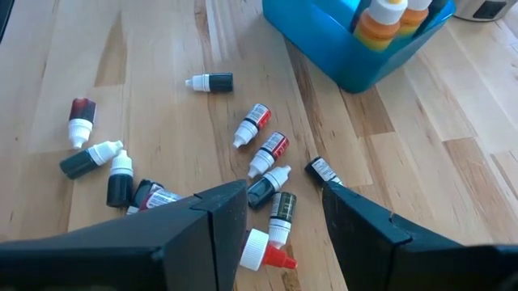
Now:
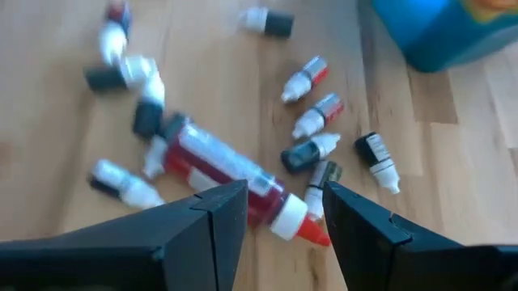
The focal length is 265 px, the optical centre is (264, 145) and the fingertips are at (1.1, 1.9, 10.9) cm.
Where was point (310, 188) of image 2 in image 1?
[271, 219]
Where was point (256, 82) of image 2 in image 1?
[212, 137]
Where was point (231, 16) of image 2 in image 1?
[180, 84]
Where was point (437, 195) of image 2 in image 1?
[388, 197]
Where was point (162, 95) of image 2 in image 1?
[129, 168]
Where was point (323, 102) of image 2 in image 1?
[268, 142]
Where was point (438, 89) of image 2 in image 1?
[370, 104]
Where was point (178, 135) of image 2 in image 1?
[145, 200]
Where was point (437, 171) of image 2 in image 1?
[384, 176]
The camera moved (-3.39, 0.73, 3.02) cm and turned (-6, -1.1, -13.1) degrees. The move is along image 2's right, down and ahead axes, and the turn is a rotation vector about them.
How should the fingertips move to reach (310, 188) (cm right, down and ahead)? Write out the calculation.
Match in image 1: (271, 219)
Lens distortion: small
With the camera's turn undone = (271, 219) rotated by (6, 1.1, 13.1) degrees = (262, 190)
Disparity in x = 262 − 310 = -48 px
Pixels from centre = 262 − 264 = -2 px
Depth = (focal length × move right − pixels from centre × move ahead) ÷ disparity = (265 × (-3.39) − (-2) × 3.02) ÷ (-48) = (-898.35 − (-6.04)) ÷ (-48) = -892.31 ÷ (-48) = 18.6 cm
Right of the camera = (x − centre x) × depth ÷ focal length = (310 − 264) × 18.6 ÷ 265 = 3.2 cm
Down from the camera = (y − centre y) × depth ÷ focal length = (188 − 145) × 18.6 ÷ 265 = 3.0 cm
From the fingertips = (right, down, depth) − fingertips = (3.2, 3.0, 18.6) − (1.1, 1.9, 10.9) = (2.1, 1.1, 7.7) cm
Would the fingertips close on that exact spot? no
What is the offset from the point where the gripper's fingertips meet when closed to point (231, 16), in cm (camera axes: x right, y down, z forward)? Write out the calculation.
Match in image 1: (180, 84)
Lens distortion: small
With the camera's turn undone = (180, 84) rotated by (6, 1.1, 13.1) degrees = (202, 37)
Disparity in x = 202 − 231 = -29 px
Pixels from centre = 202 − 264 = -62 px
Depth = (focal length × move right − pixels from centre × move ahead) ÷ disparity = (265 × (-3.39) − (-62) × 3.02) ÷ (-29) = (-898.35 − (-187.24)) ÷ (-29) = -711.11 ÷ (-29) = 24.5 cm
Right of the camera ≈ -3.1 cm
Down from the camera ≈ -12.1 cm
From the fingertips = (right, down, depth) − fingertips = (-3.1, -12.1, 24.5) − (1.1, 1.9, 10.9) = (-4.2, -14.0, 13.6) cm
Would the fingertips close on that exact spot? no
